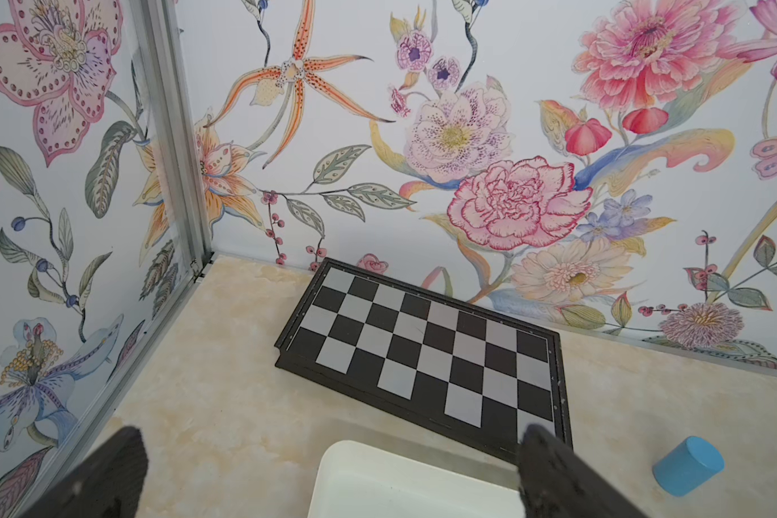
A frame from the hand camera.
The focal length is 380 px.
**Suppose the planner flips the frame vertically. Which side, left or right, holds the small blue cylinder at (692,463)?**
Right

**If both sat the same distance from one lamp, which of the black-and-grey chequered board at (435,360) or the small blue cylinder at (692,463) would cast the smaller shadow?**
The small blue cylinder

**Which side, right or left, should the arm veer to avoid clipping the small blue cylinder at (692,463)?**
Left

